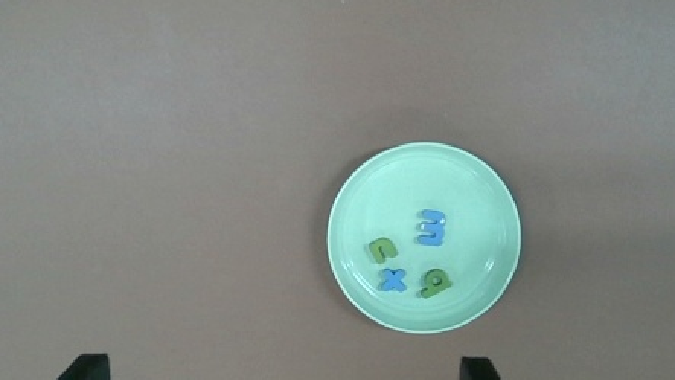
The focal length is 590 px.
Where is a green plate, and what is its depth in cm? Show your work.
Pixel: (424, 228)
Edge pixels: (328, 237), (520, 237)
Apparent span = 520 - 328 = 192 px
Real span ~ 19.9 cm
Distance from the camera = focal length * real span / apparent span = 590 * 19.9 / 192 = 61.2 cm
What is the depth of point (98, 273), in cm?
64.4
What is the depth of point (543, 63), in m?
0.623
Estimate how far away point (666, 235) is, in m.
0.634
